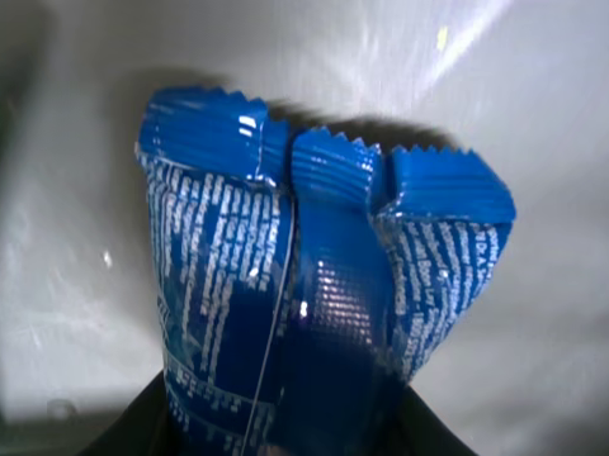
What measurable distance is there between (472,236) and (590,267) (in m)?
0.09

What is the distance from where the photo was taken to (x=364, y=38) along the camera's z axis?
96mm

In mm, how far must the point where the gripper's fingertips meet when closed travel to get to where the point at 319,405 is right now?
33

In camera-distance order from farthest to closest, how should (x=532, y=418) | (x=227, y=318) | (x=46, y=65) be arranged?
(x=532, y=418)
(x=46, y=65)
(x=227, y=318)

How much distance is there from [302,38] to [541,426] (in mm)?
168

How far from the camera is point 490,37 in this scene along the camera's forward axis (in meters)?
0.10

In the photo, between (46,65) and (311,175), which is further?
(46,65)

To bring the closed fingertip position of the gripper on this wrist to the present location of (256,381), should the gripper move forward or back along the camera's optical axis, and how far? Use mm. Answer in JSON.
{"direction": "back", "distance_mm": 32}

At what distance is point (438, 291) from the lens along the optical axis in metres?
0.07

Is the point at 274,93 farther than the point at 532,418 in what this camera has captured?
No

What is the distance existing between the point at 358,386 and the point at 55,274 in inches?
3.76

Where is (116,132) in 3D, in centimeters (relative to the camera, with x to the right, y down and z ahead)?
(-4.7, -2.4, 9.8)

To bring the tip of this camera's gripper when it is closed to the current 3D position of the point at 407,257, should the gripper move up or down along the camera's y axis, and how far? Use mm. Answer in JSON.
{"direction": "up", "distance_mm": 29}

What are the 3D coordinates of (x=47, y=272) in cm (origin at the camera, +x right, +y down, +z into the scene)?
(-7.5, 1.3, 11.4)

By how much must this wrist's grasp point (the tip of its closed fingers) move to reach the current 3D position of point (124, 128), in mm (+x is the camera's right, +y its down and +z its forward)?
(-36, -59, 3)

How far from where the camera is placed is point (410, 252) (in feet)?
0.22

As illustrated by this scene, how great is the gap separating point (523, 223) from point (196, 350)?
0.10 m

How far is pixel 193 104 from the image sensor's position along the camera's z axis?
67mm

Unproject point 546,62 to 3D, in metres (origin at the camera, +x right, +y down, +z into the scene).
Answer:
(0.058, -0.040, 0.103)

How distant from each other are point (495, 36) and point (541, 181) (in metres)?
0.04

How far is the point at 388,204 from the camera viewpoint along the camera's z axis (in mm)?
71

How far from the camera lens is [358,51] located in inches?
3.82

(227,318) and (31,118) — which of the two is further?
(31,118)

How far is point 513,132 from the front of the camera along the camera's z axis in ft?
0.36

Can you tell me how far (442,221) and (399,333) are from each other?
21 mm

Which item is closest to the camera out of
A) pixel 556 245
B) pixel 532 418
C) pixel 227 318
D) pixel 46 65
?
pixel 227 318

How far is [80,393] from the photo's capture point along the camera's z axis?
0.444 feet
